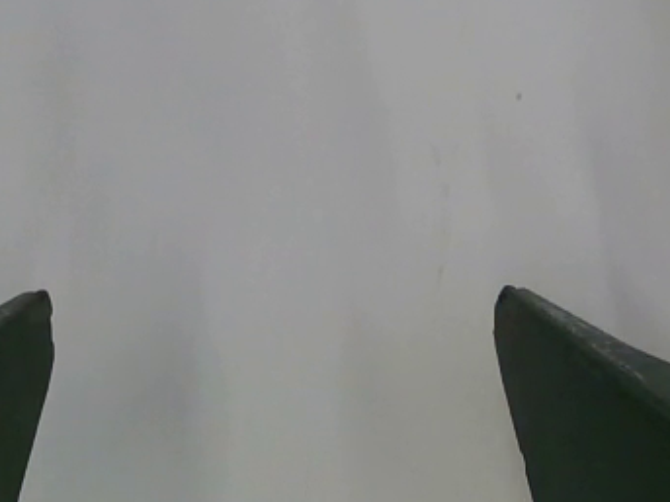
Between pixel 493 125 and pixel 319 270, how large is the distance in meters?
0.112

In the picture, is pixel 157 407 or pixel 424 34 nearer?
pixel 157 407

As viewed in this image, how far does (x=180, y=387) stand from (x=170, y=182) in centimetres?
8.8

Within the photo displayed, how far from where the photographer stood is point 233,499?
0.262 m

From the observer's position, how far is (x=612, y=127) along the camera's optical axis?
0.362m

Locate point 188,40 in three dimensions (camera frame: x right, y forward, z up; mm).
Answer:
(-69, 351, 99)

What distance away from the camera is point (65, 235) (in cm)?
29.7

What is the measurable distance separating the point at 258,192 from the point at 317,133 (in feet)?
0.133

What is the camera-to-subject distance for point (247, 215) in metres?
0.313

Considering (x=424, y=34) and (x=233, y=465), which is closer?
(x=233, y=465)

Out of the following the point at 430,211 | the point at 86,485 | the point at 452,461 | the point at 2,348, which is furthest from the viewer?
the point at 430,211

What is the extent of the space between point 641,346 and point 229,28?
22.8 cm

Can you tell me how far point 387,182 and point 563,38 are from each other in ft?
0.431

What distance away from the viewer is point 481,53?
1.221 ft

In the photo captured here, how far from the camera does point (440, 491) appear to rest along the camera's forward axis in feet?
0.899

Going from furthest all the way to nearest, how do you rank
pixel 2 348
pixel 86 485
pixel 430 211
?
pixel 430 211, pixel 86 485, pixel 2 348

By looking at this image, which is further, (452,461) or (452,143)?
(452,143)

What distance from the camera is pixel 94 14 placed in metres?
0.350

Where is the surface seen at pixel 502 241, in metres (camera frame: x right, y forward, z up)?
(0.070, 0.325, 0.004)

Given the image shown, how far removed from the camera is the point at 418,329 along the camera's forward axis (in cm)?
30.1

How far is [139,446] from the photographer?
0.871 feet

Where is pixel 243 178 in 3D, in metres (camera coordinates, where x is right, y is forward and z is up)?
(-0.039, 0.321, 0.031)

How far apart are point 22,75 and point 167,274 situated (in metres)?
0.119
